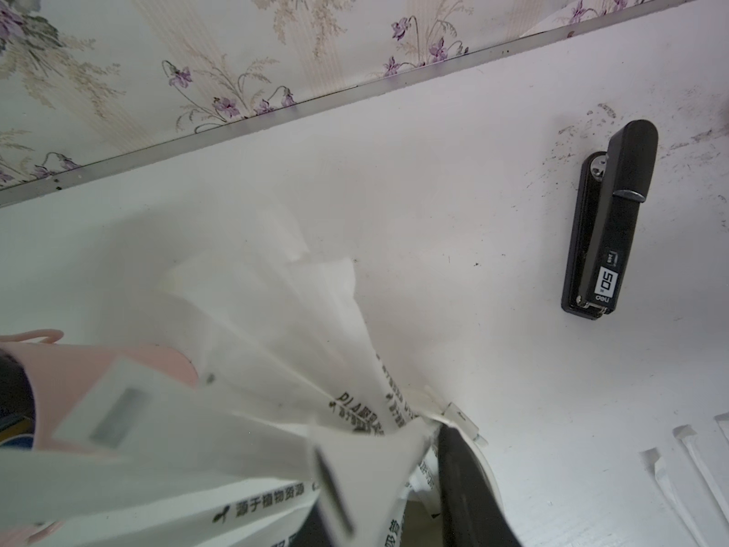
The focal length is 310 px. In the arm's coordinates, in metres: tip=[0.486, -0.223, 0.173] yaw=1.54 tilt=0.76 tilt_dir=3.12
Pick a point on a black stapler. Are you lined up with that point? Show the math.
Black stapler: pixel (608, 222)
Spot straight below the gripper: (411, 395)
Error right in the image ~ 0.153 m
Error up in the image ~ 0.122 m
Image right, in the arm's axes = (cos(yaw), sin(yaw)) = (cos(1.54), sin(1.54)) = (0.031, 1.000)
Image up, in the arm's axes = (-sin(yaw), cos(yaw)) = (-1.000, 0.031)
Move = error right * image right + error up * image up = 0.153 * (0.031, 1.000) + 0.122 * (-1.000, 0.031) = (-0.117, 0.157) m
Target = tip + move = (0.486, -0.223) + (-0.117, 0.157) = (0.369, -0.066) m
Distance to move = sqrt((-0.117)**2 + 0.157**2) = 0.196 m
Lined up (within 0.02 m)? 0.196 >= 0.02, so no
